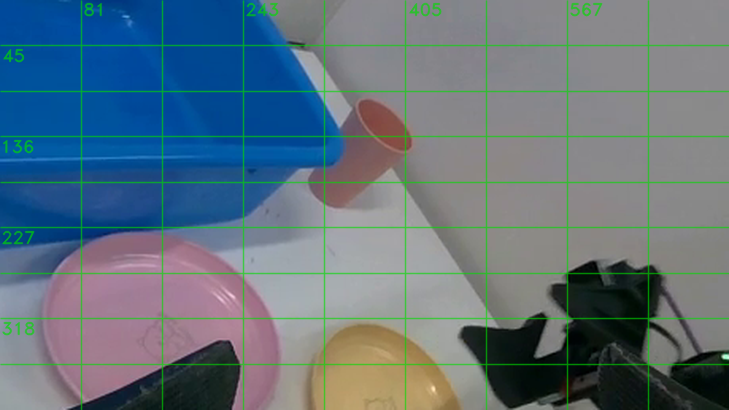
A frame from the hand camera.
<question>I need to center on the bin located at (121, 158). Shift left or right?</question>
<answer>left</answer>
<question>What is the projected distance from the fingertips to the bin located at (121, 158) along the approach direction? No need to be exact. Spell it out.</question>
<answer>twenty-five centimetres</answer>
